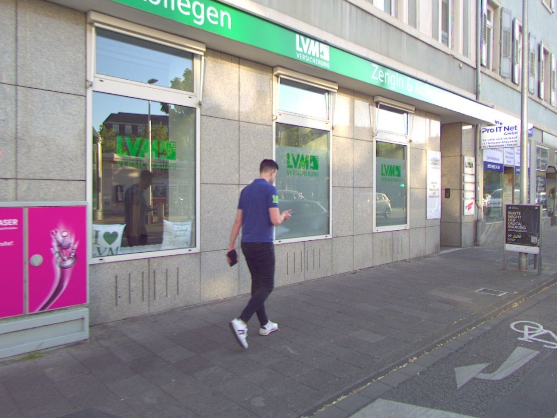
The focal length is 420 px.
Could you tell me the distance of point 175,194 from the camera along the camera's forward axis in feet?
19.3

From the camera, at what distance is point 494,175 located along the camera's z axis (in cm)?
1650

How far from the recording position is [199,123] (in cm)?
543

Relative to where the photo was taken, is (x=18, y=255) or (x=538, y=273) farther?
(x=538, y=273)

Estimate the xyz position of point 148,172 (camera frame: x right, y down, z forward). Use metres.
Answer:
(-1.91, -0.51, 6.07)

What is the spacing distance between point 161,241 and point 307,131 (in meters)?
3.61

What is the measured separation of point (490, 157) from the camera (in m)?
12.9

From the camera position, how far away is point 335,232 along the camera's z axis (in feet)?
24.7

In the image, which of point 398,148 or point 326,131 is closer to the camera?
point 326,131

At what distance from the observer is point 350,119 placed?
25.4ft

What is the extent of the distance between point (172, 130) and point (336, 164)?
2991 mm

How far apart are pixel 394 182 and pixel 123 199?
867 centimetres

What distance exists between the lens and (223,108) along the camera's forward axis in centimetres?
563

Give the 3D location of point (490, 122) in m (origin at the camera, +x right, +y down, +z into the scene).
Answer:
(6.05, -2.38, 12.41)

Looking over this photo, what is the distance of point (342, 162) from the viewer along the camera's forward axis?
7.64 m

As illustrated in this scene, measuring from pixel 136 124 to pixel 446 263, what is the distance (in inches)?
325

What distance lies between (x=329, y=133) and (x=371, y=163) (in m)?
1.36

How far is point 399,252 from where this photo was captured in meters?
9.12

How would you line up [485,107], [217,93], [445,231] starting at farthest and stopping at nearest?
1. [445,231]
2. [485,107]
3. [217,93]

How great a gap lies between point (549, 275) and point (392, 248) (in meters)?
2.70

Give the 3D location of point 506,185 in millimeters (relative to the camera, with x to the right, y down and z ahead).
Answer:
(7297, -747, 14001)

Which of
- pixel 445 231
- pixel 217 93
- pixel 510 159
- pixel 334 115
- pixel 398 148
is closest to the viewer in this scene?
pixel 217 93

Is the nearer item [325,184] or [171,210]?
[171,210]
